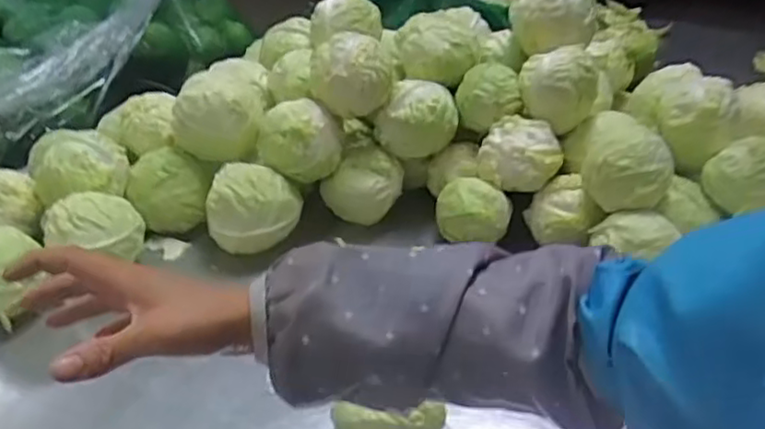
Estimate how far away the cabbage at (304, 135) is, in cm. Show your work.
Opposite edges: (256, 141), (342, 141)
Physical size ≈ 12.2 cm
Apparent size = 342 − 256 = 86 px
Focal length ≈ 680 px
Distance from the camera = focal length × physical size / apparent size = 680 × 12.2 / 86 = 96.5 cm
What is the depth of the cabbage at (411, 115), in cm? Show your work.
Opposite edges: (373, 121), (458, 121)
Physical size ≈ 12.5 cm
Apparent size = 458 − 373 = 85 px
Distance from the camera = focal length × physical size / apparent size = 680 × 12.5 / 85 = 100.0 cm
